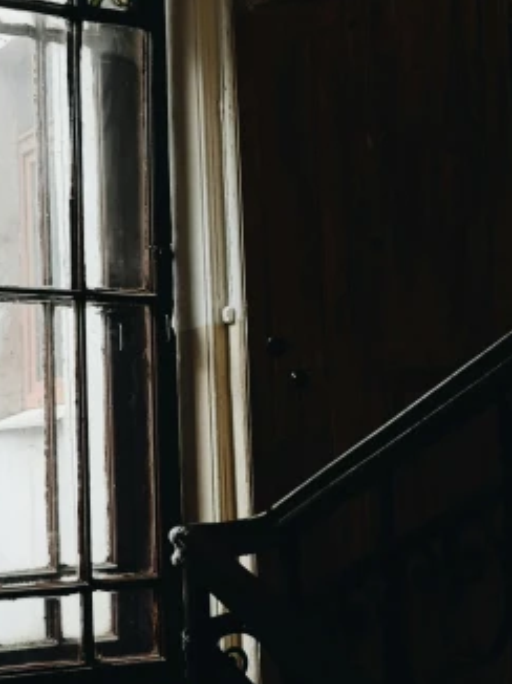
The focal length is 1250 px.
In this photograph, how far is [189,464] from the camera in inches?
147

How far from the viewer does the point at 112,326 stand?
12.2 feet

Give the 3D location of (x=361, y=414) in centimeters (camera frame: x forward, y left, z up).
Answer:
(347, -29, -20)

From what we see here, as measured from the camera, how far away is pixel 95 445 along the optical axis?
3.65m

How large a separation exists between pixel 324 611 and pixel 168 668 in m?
1.69

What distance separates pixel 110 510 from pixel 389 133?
1.36 meters

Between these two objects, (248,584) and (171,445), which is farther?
(171,445)

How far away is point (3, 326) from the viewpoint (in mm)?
3546

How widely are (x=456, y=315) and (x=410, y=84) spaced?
675 millimetres

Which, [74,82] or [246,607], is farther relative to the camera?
[74,82]

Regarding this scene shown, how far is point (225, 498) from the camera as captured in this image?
366 cm

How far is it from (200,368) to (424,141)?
0.93 metres

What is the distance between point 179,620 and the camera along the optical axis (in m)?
3.66

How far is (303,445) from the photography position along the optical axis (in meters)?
3.48

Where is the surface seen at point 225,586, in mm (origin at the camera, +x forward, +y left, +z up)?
(1725, 42, -340)

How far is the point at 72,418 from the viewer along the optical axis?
142 inches

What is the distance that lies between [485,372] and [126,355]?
91.1 inches

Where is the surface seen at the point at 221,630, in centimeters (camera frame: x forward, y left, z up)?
(187, 5, -43)

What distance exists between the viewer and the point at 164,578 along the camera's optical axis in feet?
12.0

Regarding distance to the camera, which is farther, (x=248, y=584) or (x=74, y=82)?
(x=74, y=82)

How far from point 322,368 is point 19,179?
104 centimetres
